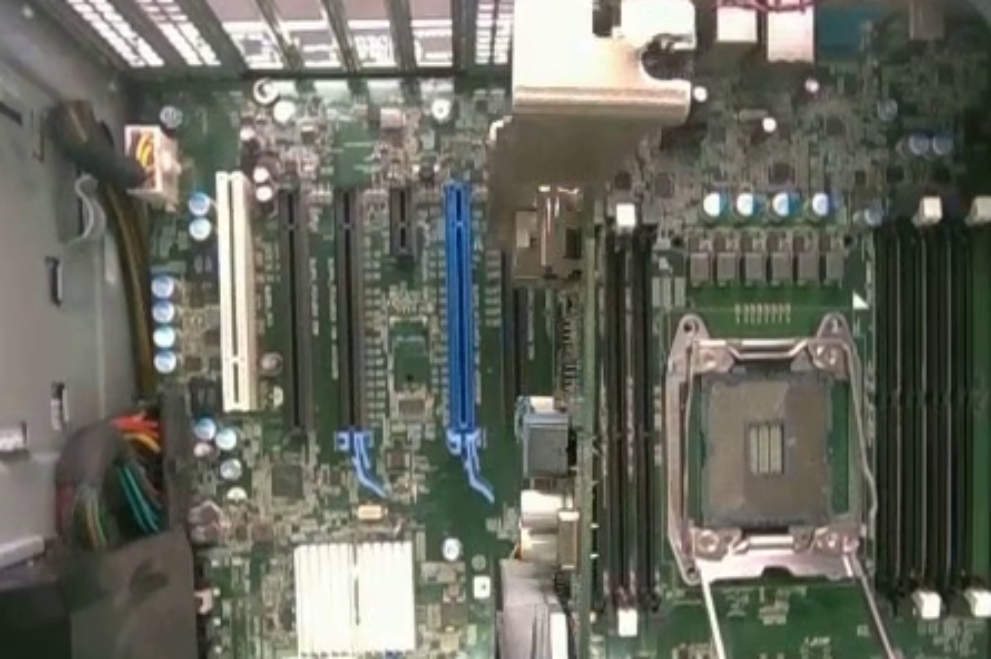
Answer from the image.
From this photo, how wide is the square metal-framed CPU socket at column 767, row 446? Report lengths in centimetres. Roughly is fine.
around 8 centimetres
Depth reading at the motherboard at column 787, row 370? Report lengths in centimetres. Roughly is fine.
around 34 centimetres
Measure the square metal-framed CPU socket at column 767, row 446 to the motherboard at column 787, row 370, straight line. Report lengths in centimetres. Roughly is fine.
around 3 centimetres
